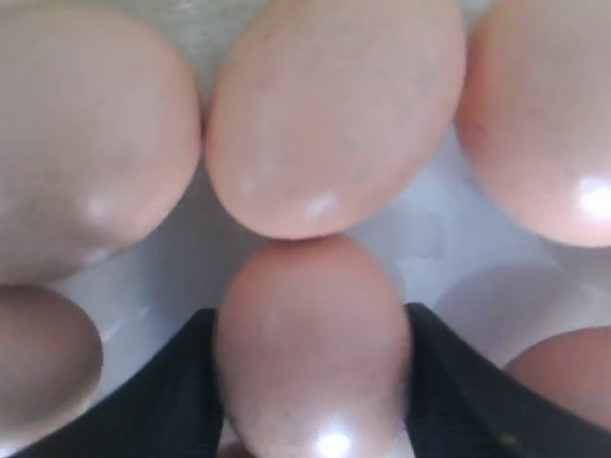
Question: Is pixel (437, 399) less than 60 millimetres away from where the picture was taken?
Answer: no

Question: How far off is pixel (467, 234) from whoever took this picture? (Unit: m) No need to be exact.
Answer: Somewhere near 0.13 metres.

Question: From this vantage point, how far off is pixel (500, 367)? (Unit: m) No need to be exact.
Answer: The depth is 0.14 metres.

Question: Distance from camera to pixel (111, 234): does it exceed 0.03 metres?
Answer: yes

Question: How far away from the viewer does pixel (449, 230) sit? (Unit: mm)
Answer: About 131 millimetres from the camera.

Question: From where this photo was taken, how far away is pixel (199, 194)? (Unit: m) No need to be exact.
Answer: The camera is 0.12 metres from pixel (199, 194).

